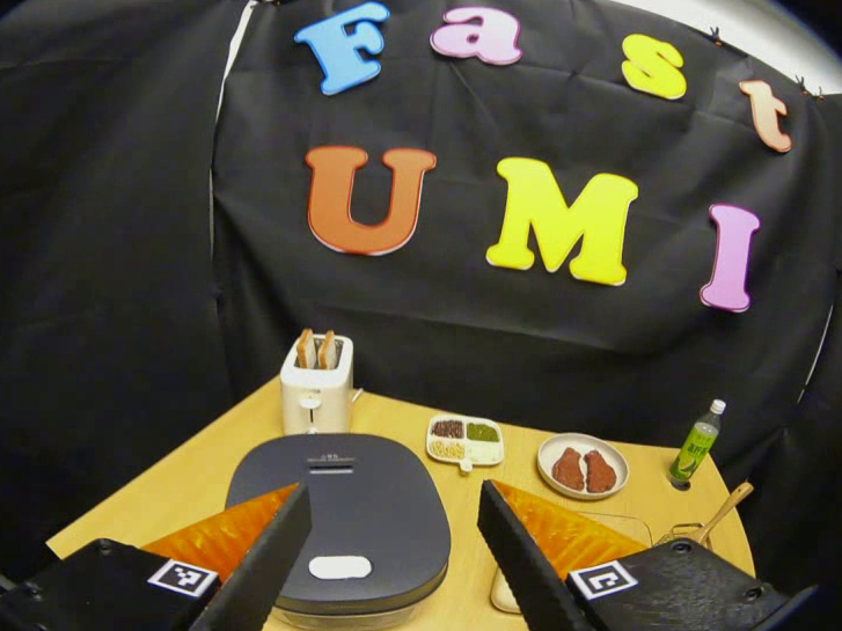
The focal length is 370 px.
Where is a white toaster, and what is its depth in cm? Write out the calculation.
Position in the image: (314, 388)
Endpoints: (281, 385), (352, 384)
Size in pixels = sqrt((352 - 281)^2 + (385 - 384)^2) = 71 px
Real size ≈ 11.8 cm
Distance = focal length * real size / size in pixels = 370 * 11.8 / 71 = 61.5 cm
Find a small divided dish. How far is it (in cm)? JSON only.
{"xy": [463, 438], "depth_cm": 65.5}
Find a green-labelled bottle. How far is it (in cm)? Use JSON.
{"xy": [705, 428], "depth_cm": 46.4}
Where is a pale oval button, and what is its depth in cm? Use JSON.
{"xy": [335, 567], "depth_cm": 21.5}
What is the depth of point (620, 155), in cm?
63.4
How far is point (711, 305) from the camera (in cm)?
65.8
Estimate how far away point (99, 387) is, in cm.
64.0
